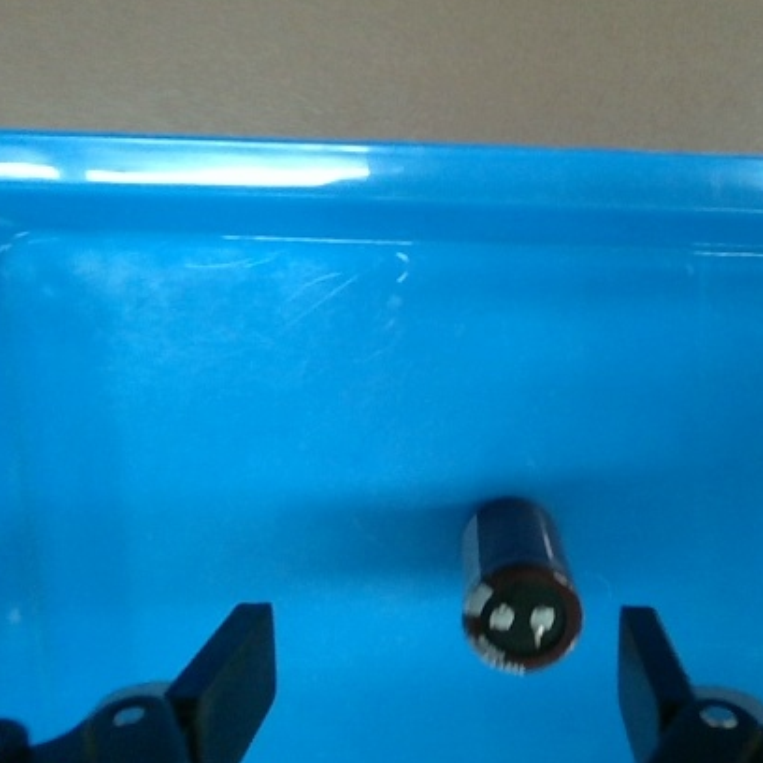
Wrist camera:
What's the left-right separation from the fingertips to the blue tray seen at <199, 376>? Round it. left: 3in
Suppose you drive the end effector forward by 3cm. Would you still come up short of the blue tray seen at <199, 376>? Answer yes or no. yes
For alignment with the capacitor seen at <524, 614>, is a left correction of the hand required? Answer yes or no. no
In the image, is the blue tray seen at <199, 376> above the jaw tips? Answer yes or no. yes
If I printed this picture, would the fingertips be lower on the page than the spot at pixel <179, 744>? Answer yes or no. no
